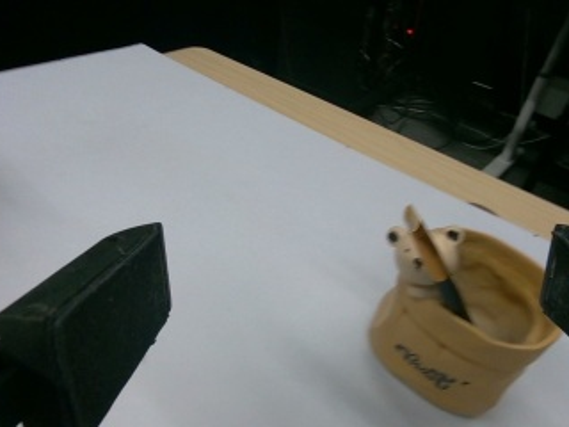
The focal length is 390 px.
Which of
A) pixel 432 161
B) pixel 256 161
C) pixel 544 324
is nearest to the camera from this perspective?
pixel 544 324

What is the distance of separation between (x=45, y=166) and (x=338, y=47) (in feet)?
4.647

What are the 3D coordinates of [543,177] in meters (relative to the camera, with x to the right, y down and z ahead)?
(0.637, -0.090, 0.891)

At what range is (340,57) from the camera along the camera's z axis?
158.0 centimetres

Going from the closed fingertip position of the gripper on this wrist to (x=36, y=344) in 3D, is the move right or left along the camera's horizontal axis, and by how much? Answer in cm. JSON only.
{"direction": "left", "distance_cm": 5.3}

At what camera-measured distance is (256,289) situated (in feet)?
0.883

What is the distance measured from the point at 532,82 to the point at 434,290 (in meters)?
1.683

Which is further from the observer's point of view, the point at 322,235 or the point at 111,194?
the point at 111,194

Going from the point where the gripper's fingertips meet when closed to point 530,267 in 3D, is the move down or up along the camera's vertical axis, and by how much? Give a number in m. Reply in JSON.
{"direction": "down", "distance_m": 0.020}

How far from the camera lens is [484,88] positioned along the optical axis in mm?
1735

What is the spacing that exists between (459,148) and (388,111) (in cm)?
40.7

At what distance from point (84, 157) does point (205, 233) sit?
164 millimetres

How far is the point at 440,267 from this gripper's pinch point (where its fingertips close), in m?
0.071

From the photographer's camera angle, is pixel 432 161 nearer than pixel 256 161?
No

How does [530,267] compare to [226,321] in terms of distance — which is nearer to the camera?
[530,267]

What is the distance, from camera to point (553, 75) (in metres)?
1.250

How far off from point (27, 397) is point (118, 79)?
53.1 centimetres

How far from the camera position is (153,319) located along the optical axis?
8.3 cm

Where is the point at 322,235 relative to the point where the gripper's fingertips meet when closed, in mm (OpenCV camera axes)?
(12, 9, 198)

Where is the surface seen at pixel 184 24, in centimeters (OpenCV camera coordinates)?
(-32.9, -62.7, 130.9)

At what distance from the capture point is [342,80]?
1.632m

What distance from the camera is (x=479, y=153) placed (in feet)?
5.317

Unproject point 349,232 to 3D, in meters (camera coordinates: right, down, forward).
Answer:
(0.053, 0.015, 0.312)

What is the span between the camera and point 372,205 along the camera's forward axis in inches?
13.30

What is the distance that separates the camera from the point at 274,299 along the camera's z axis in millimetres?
263

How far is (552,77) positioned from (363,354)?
1459 mm

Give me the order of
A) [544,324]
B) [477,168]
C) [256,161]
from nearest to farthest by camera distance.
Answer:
[544,324], [256,161], [477,168]
